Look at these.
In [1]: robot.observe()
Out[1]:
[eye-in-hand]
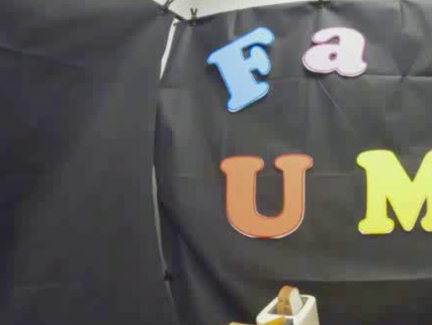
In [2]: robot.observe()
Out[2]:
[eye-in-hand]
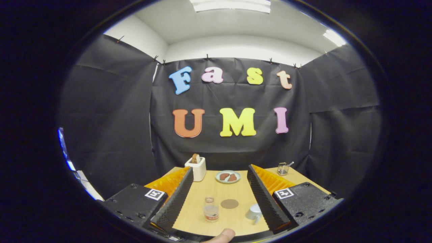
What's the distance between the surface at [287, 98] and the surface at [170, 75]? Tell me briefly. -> Estimated: 137.4 cm.
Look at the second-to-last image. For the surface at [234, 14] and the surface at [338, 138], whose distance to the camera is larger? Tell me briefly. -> Probably the surface at [234, 14].
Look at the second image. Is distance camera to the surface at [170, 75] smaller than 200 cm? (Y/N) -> Y
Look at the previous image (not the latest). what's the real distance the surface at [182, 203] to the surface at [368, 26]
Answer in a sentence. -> It comes to 100.5 cm.
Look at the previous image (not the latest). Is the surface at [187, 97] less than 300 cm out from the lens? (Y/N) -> Y
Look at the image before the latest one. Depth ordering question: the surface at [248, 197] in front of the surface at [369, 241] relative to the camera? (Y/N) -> N
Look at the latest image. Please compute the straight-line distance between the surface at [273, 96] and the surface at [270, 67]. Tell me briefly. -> Straight line: 45.3 cm.
